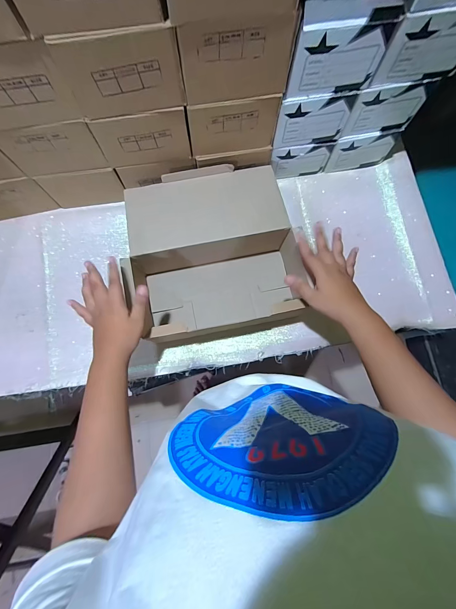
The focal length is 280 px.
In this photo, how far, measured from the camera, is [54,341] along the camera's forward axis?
524 mm

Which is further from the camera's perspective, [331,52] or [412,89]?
[412,89]

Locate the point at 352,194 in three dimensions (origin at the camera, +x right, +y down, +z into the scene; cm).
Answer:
(26.1, -23.1, 59.1)

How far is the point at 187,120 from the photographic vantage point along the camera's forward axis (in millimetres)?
420

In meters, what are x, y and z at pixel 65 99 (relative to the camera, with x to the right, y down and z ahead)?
(-0.209, -0.263, 0.360)

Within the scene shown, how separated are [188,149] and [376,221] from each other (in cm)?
38.4

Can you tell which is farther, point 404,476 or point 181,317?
point 181,317

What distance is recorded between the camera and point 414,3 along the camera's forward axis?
325mm

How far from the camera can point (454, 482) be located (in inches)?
6.39

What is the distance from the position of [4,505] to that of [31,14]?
1.709m

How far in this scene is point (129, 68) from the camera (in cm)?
33.6

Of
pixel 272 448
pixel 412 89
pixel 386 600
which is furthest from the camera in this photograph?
pixel 412 89

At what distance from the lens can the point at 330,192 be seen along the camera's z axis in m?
0.601

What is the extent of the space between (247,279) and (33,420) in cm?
138.9

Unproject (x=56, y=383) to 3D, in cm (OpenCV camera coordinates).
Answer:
(-30.8, 14.2, 50.0)

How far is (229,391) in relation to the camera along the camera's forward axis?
349 mm

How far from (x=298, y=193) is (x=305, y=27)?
283 millimetres

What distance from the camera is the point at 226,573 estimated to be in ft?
0.438

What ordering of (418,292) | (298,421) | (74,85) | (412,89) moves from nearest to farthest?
(298,421), (74,85), (412,89), (418,292)

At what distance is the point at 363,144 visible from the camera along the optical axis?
0.533 metres

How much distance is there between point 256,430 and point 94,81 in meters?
0.434

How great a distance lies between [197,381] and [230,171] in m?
0.937

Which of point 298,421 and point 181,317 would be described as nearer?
point 298,421
